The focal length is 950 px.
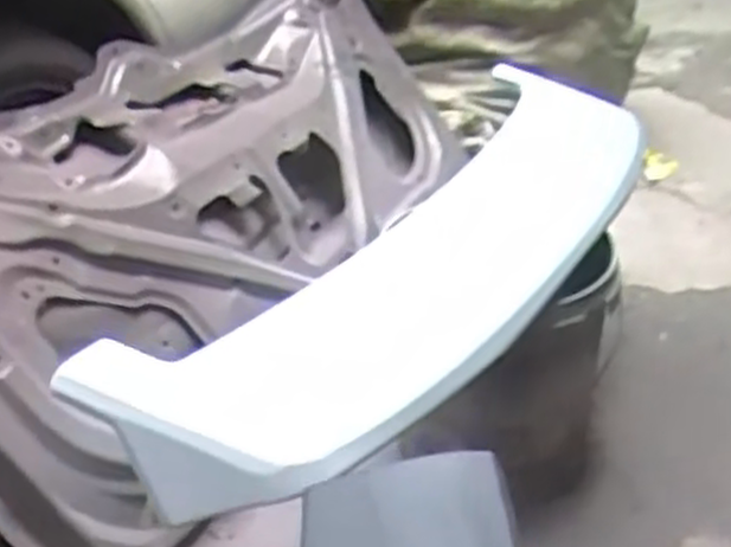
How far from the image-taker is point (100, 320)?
1.134 metres

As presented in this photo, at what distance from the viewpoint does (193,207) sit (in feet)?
4.061

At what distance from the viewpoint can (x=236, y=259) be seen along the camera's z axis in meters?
1.275

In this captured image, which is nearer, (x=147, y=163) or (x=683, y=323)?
(x=147, y=163)

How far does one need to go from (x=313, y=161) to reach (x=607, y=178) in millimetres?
476

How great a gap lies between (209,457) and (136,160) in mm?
562

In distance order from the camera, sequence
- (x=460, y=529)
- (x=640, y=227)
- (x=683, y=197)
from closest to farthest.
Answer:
(x=460, y=529) → (x=640, y=227) → (x=683, y=197)

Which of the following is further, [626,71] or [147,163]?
[626,71]

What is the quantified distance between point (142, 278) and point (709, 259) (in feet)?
3.322

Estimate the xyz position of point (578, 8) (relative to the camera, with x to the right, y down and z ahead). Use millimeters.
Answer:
(430, -534, 1894)

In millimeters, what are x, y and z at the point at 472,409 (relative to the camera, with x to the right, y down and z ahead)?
(121, 154, 1075)

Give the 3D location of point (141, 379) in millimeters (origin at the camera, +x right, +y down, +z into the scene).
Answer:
(-205, 97, 884)

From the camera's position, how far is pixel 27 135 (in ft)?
4.199

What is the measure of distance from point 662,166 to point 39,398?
4.619ft

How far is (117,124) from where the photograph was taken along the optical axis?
4.311ft

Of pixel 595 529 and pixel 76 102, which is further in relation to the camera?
pixel 76 102

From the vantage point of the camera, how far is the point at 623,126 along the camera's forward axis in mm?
1335

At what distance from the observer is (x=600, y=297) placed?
40.73 inches

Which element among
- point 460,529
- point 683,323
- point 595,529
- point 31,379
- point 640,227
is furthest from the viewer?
point 640,227

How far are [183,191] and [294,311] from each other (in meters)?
0.367

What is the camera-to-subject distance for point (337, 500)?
56.0 cm

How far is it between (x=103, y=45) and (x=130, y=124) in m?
0.143

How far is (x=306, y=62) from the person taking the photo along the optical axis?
1642mm
